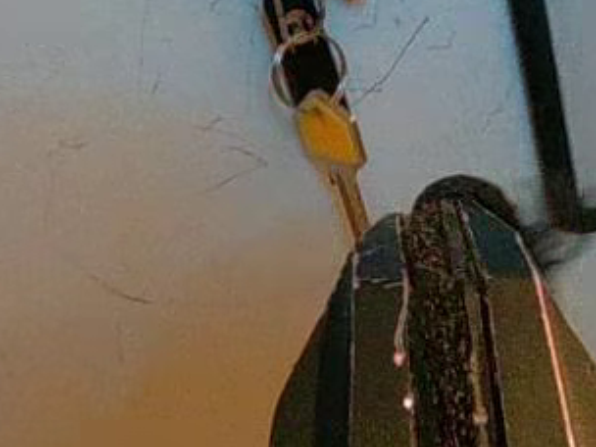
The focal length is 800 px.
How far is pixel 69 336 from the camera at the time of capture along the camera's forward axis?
198 millimetres

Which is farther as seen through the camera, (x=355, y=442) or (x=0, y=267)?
(x=0, y=267)

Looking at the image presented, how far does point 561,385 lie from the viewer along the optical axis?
0.248 ft

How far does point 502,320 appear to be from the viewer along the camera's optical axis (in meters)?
0.081

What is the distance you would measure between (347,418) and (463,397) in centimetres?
1.1

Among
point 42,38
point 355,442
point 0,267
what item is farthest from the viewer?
point 0,267

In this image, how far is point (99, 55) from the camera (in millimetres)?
167

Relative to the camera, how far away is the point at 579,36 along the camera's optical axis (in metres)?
0.163

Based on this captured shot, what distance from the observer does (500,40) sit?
0.166 m

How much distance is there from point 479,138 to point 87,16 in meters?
0.088

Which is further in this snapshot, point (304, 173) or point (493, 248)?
point (304, 173)

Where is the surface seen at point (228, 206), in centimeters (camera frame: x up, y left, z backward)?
(0.4, 1.6, -18.3)

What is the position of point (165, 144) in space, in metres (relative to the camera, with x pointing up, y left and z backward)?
(0.018, 0.029, -0.177)

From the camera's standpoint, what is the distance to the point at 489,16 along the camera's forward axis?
0.164 meters

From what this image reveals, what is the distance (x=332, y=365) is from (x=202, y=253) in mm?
110

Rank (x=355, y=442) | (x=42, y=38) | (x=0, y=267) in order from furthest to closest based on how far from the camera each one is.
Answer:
(x=0, y=267)
(x=42, y=38)
(x=355, y=442)

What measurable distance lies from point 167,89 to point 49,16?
2.8cm

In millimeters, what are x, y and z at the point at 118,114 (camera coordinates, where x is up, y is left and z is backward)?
(24, 39, -173)

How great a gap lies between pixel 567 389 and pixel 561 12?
0.108 m

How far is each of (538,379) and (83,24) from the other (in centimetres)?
12.4

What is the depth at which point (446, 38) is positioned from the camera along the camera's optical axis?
6.54 inches

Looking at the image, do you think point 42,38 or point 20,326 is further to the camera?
point 20,326

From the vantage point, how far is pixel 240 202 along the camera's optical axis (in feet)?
0.600
